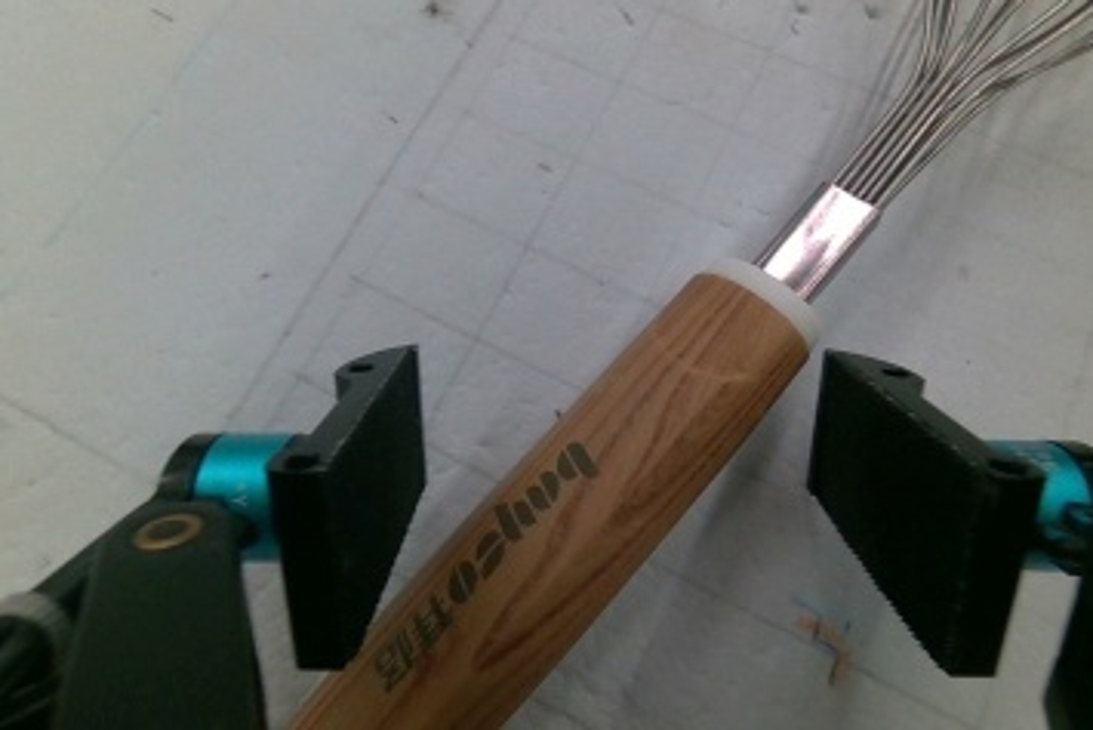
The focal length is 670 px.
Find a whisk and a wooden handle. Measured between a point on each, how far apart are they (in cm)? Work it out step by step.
Whisk: at (983, 53), depth ≈ 13.2 cm
Wooden handle: at (543, 552), depth ≈ 8.7 cm
Offset across the image ≈ 12.2 cm
Depth offset = 13.2 - 8.7 = 4.5 cm
Total distance = sqrt(offset across the image^2 + depth offset^2) = sqrt(12.2^2 + 4.5^2) = 13.0 cm
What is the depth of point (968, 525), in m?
0.064
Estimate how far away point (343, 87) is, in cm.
13.2
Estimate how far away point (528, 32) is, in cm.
13.6
